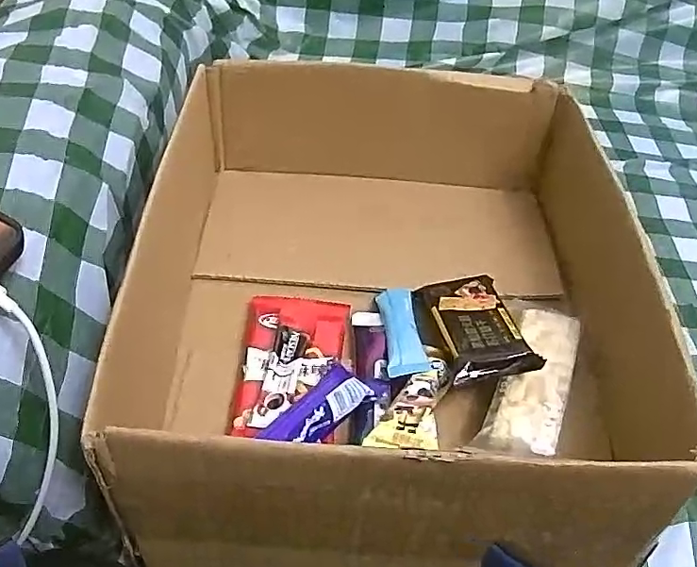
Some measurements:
Looking through the camera, the spot at pixel x=210, y=26 is about 26.2 inches away.
The spot at pixel x=365, y=505 has a depth from the camera of 11.2 inches.
Of the spot at pixel x=572, y=60 and the spot at pixel x=189, y=393, the shallower in depth is the spot at pixel x=189, y=393.
Comparing the spot at pixel x=674, y=199 with the spot at pixel x=664, y=102, the object at greater depth is the spot at pixel x=664, y=102.
